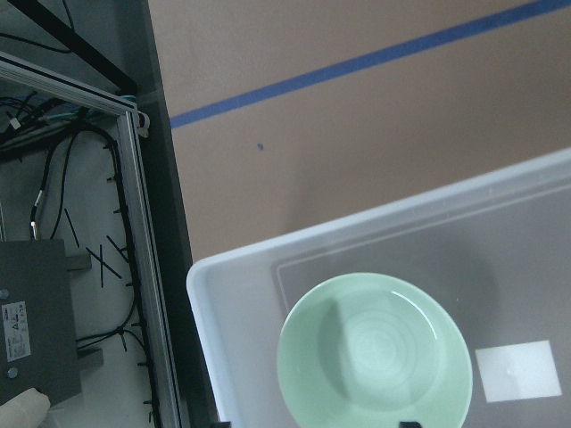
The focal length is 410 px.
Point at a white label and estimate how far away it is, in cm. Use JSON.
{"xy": [14, 316], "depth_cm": 95.1}
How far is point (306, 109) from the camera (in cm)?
31.5
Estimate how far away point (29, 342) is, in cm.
97.4
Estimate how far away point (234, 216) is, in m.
0.334
